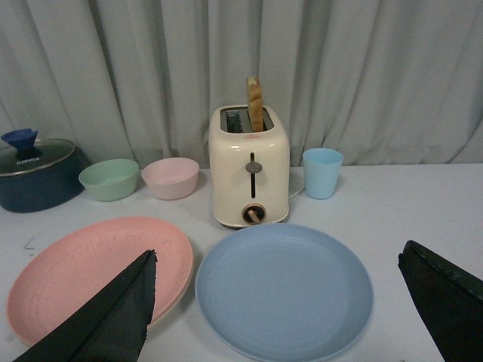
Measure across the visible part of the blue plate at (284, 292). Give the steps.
Actual span: about 22.0 cm
Opposite edges: (195, 292), (372, 292)
Span in pixels = 372 - 195 = 177 px
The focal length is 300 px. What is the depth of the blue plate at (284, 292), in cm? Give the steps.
Depth = focal length * actual span / span in pixels = 300 * 22.0 / 177 = 37.3 cm
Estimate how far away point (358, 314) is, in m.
0.356
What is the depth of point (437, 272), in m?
0.082
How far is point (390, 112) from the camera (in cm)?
64.0
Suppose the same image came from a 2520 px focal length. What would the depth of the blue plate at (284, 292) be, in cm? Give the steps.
Depth = focal length * actual span / span in pixels = 2520 * 22.0 / 177 = 313.2 cm
